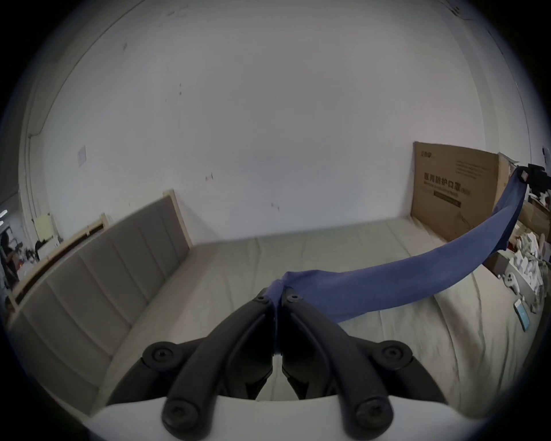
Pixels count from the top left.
Tell me the distance between the spot at column 197, row 113 and the spot at column 314, row 225. Report lengths in centimeters. Leave out the unit.
Answer: 91.3
Would the spot at column 364, row 187 be more than 40 centimetres from the camera in this shot?
Answer: Yes
Need to know if the spot at column 209, row 182 is further from the camera than the spot at column 153, row 315.
Answer: Yes
Measure the straight-line distance from the spot at column 209, row 182 to the spot at column 171, row 191. Report lengths in centimeters. Leave out the unit.
Answer: 25.7
Less than 200 centimetres between the lens and the spot at column 314, row 225?
Answer: Yes
